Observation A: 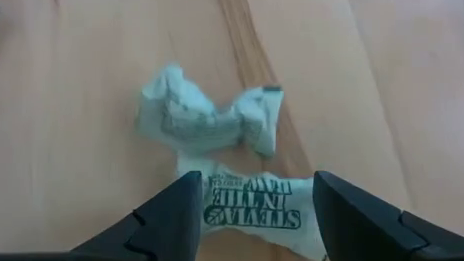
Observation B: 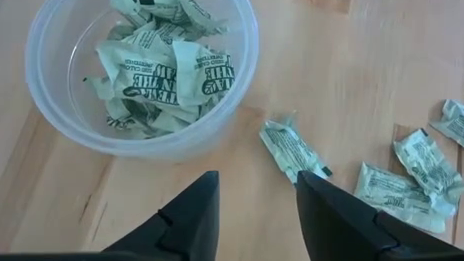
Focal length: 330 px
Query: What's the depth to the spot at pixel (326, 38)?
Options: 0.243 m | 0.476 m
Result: 0.243 m
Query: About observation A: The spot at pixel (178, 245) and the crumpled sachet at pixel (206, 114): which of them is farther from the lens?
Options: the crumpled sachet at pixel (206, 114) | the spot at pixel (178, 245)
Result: the crumpled sachet at pixel (206, 114)
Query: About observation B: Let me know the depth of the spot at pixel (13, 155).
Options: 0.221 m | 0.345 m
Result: 0.221 m
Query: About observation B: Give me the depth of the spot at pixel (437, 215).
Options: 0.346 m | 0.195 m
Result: 0.195 m
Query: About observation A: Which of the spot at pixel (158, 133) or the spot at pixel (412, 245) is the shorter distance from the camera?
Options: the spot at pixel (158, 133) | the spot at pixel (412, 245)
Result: the spot at pixel (412, 245)
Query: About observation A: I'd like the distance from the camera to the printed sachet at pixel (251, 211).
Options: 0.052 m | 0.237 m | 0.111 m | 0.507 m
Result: 0.111 m
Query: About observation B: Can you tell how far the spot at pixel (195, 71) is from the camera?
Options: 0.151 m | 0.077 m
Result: 0.151 m
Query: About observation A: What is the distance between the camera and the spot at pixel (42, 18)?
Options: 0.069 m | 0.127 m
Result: 0.127 m
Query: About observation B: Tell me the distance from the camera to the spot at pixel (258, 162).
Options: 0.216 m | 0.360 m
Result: 0.216 m
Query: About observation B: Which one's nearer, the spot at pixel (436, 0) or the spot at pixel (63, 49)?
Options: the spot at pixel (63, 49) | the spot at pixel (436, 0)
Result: the spot at pixel (63, 49)
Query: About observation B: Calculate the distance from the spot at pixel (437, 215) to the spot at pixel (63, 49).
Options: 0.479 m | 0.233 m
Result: 0.233 m
